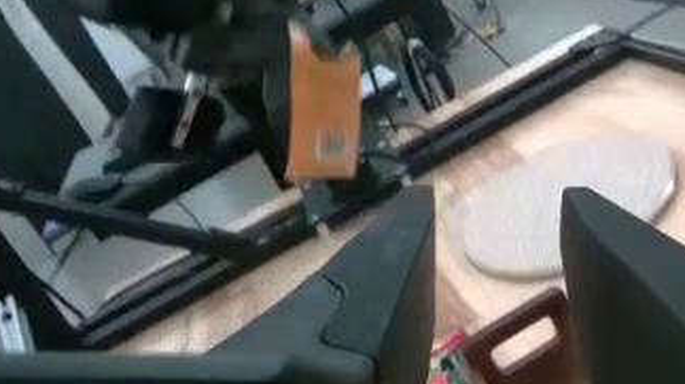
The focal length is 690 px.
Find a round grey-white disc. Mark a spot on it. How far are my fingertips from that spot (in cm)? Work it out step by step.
Where the fingertips would meet: at (500, 209), depth ≈ 10.9 cm
Round grey-white disc: at (622, 164), depth ≈ 60.7 cm
Ahead = object depth − fingertip depth = 60.7 − 10.9 = 49.8 cm
Right of the fingertips ≈ 15.6 cm
Down from the fingertips ≈ 4.5 cm
Total distance = √(ahead² + right² + down²) = √(49.8² + 15.6² + 4.5²) = 52.4 cm
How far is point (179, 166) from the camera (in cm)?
112.1
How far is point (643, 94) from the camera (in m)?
0.728
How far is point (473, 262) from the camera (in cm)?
57.9
